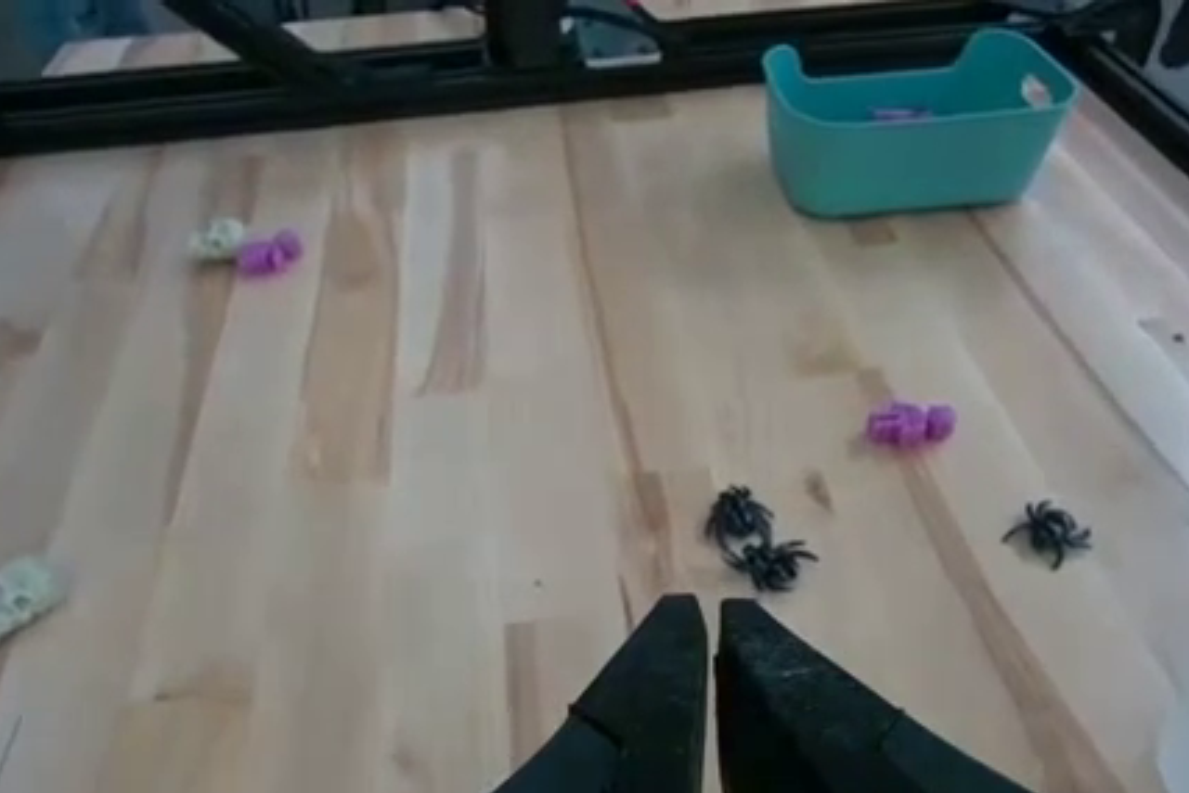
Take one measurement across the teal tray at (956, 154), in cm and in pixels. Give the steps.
Actual size: about 14.9 cm
Edge pixels: (768, 134), (1068, 111)
Apparent size = sqrt((1068 - 768)^2 + (134 - 111)^2) = 301 px
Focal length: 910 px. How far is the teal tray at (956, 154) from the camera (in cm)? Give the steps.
Depth = focal length * actual size / apparent size = 910 * 14.9 / 301 = 45.0 cm
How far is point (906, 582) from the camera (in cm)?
32.8
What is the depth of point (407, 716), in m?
0.298
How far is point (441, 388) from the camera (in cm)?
40.9
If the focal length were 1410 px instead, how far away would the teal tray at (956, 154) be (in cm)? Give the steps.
Depth = focal length * actual size / apparent size = 1410 * 14.9 / 301 = 69.8 cm
